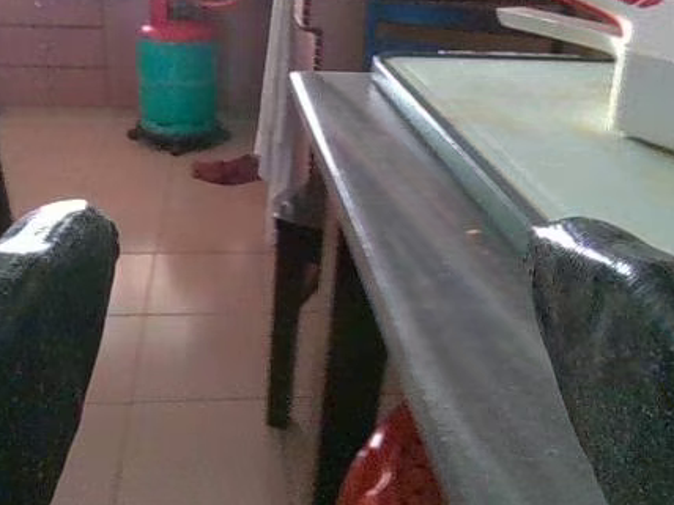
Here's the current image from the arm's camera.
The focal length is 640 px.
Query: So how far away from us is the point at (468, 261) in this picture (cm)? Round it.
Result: Approx. 27 centimeters.
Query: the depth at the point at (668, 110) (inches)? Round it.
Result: Approx. 14 inches.
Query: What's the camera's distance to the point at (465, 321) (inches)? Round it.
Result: Approx. 9 inches.
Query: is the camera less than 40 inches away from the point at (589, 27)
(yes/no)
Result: Yes.
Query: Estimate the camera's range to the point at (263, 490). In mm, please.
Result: Approx. 1017 millimeters.
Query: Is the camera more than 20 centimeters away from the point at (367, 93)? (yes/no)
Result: Yes.
